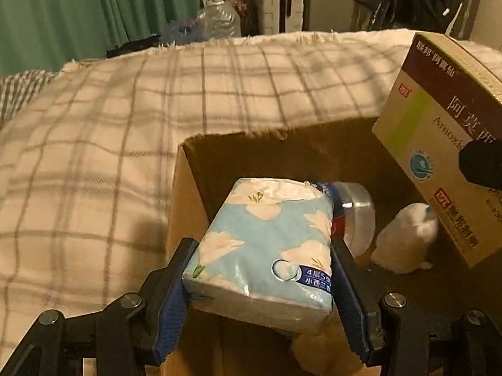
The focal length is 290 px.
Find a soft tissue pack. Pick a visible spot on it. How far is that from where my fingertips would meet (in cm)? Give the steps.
Where the fingertips would meet: at (260, 247), depth ≈ 13.1 cm
Soft tissue pack: at (263, 250), depth ≈ 9.8 cm
Ahead = object depth - fingertip depth = 9.8 - 13.1 = -3.3 cm
Right of the fingertips ≈ 0.1 cm
Down from the fingertips ≈ -0.7 cm
Total distance = √(ahead² + right² + down²) = √((-3.3)² + 0.1² + (-0.7)²) = 3.4 cm
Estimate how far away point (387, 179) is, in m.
0.251
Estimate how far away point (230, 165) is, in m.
0.211
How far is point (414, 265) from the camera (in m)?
0.206
